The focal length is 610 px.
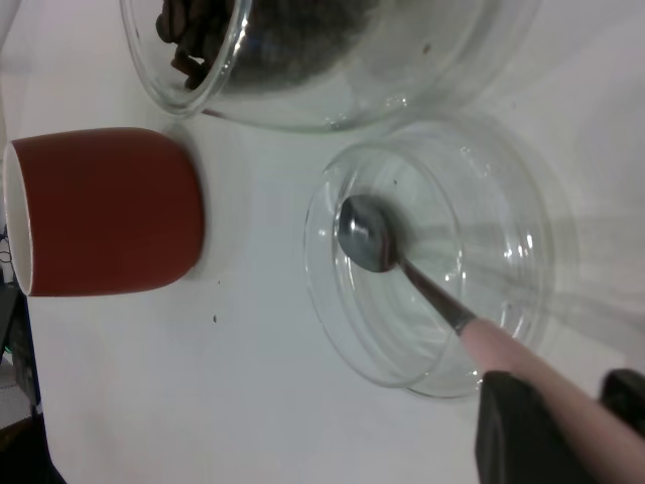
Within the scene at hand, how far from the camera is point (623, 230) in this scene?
146 millimetres

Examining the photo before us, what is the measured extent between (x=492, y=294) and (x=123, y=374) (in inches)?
16.44

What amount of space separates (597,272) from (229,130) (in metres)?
0.199

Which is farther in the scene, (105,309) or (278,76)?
(105,309)

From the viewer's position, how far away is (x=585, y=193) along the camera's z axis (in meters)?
0.152

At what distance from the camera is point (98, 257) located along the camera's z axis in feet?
1.011

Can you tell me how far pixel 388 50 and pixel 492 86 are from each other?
0.035 m

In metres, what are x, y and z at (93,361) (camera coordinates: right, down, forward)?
(-0.221, 0.113, 0.609)

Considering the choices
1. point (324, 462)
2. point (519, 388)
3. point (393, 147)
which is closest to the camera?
point (519, 388)

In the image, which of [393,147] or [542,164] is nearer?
[542,164]

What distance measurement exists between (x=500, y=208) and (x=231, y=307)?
18.9 cm

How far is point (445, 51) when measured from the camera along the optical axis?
0.596 feet

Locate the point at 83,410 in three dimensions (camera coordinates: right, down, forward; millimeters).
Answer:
(-258, 181, 682)

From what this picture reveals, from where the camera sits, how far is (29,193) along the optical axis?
28.8 centimetres

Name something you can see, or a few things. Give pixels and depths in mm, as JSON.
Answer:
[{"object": "coffee cup", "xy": [333, 61], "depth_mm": 162}, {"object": "lid", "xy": [474, 222], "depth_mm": 182}]

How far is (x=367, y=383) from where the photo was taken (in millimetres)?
238

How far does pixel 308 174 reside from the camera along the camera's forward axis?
25.2 centimetres

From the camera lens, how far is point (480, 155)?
17.7 cm
